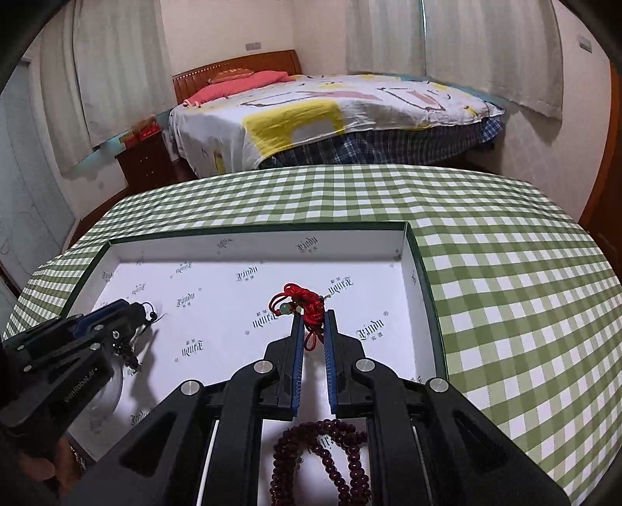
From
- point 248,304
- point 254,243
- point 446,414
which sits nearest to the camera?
point 446,414

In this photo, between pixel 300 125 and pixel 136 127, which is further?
pixel 136 127

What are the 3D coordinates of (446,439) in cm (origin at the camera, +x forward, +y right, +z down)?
(4.3, 3.5, 4.7)

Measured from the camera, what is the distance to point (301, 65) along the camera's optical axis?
2038mm

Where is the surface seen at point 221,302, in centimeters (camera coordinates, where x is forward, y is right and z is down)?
(17.6, -7.3, 3.3)

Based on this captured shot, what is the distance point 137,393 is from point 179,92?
2485 mm

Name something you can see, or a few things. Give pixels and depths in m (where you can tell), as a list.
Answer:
- dark red bead strand (331, 459)
- red knotted cord ornament (306, 307)
- green checked tablecloth (505, 292): 0.150 m

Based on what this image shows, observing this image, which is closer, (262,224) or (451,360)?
(451,360)

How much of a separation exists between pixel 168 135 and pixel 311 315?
242.0 cm

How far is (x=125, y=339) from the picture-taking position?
140mm

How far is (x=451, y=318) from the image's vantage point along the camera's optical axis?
0.146 metres

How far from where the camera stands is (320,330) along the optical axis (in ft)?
0.398

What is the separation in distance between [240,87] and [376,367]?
2.119 metres

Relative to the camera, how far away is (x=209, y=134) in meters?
0.571

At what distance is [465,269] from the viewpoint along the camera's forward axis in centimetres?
17.3

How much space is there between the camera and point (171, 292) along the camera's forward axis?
0.622 feet

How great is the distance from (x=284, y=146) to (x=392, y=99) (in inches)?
17.34

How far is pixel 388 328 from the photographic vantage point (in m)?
0.146
